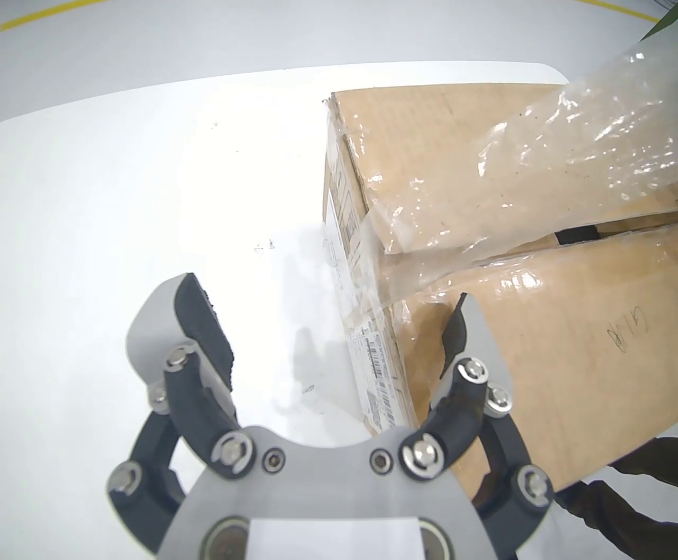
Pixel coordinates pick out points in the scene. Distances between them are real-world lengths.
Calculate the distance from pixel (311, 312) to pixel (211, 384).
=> 20.7 cm.
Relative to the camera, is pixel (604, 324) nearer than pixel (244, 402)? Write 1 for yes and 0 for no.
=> 1
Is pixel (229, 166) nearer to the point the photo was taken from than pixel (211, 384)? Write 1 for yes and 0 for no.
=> 0
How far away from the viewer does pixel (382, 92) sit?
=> 15.6 cm.
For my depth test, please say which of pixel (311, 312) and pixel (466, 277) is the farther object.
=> Pixel (311, 312).
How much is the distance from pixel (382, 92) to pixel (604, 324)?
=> 19.1 cm.
